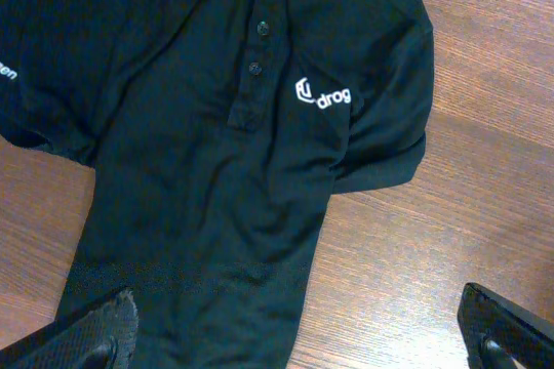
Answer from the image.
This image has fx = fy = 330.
Prompt: Say how far the tool tip is from the white logo @ x=339, y=96. I need it in cm.
Response: 22.1 cm

Prompt: Sideways and up-down adjustment to point the claw at the black polo @ x=239, y=108 in cm?
Response: left: 5.1 cm; up: 0.6 cm

Prompt: How far forward, along the gripper's axis, is the sleeve @ x=383, y=158 from the tips of the jaws in cm?
Response: 20.4 cm

Prompt: What's the depth to the black polo @ x=239, y=108 in cm?
Response: 28.5 cm

